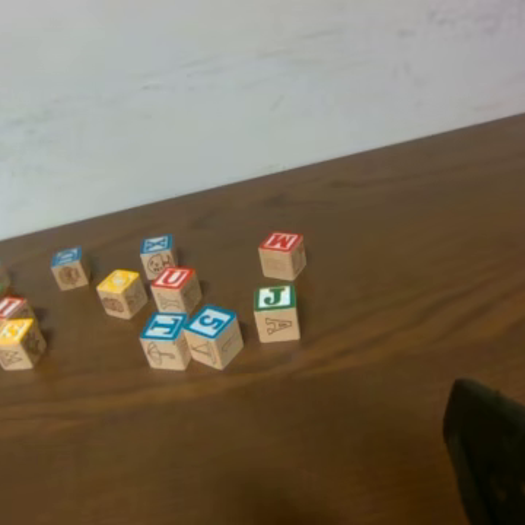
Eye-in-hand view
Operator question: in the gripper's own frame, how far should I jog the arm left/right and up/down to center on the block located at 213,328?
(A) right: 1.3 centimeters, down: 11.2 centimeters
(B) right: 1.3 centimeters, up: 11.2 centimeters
(A) right: 1.3 centimeters, down: 11.2 centimeters
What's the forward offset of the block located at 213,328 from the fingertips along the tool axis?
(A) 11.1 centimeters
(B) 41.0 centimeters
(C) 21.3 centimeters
(C) 21.3 centimeters
